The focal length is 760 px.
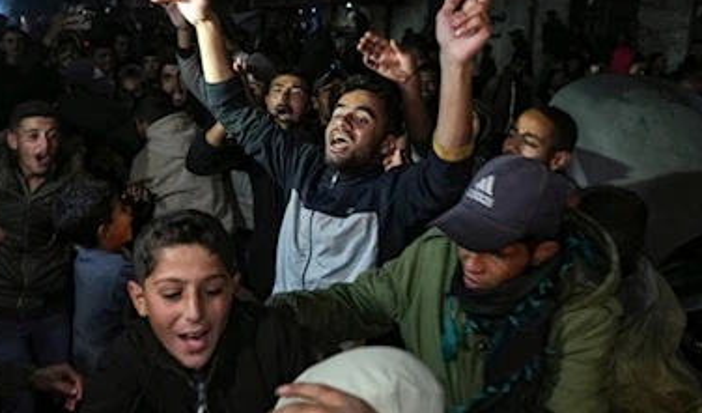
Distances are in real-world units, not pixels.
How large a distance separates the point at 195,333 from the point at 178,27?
6.06 ft

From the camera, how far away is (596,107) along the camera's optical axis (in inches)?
145

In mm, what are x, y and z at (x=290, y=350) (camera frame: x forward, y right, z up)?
(1966, -155, -369)

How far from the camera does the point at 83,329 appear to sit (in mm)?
3611

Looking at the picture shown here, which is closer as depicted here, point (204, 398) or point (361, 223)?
point (204, 398)

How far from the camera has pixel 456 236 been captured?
76.6 inches

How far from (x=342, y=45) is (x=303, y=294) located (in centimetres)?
1393

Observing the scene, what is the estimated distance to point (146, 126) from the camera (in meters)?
5.06

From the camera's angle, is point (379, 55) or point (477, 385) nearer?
point (477, 385)

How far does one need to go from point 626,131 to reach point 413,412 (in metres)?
2.69

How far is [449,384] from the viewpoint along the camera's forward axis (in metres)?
2.06

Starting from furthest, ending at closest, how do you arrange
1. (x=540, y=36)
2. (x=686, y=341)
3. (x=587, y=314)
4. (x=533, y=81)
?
1. (x=540, y=36)
2. (x=533, y=81)
3. (x=686, y=341)
4. (x=587, y=314)

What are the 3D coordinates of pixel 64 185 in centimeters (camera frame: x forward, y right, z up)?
(388, -145, 10)

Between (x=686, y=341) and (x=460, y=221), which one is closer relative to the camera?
(x=460, y=221)

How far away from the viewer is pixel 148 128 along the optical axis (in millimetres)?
4844

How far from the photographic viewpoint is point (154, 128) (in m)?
4.75

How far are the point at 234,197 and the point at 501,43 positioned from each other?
42.5ft

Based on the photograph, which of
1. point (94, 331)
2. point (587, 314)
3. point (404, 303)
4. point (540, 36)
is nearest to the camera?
point (587, 314)

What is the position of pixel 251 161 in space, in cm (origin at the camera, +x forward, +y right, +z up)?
(406, -53, 24)

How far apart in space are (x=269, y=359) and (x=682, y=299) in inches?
75.1

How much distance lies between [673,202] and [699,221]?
5.3 inches

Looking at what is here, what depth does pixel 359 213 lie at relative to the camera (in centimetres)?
297

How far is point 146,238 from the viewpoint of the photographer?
2111 millimetres
